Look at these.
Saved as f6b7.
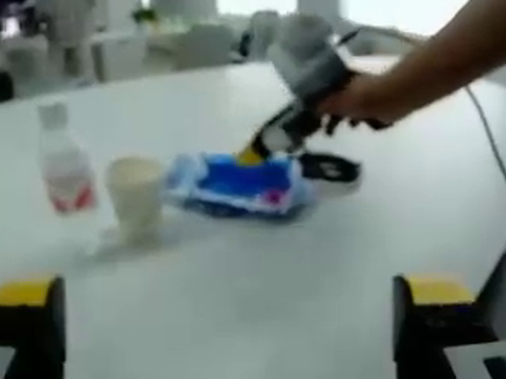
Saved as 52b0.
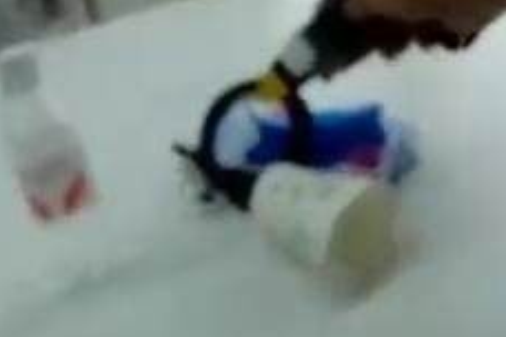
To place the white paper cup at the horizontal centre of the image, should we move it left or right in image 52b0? left
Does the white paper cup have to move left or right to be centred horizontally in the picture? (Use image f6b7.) right
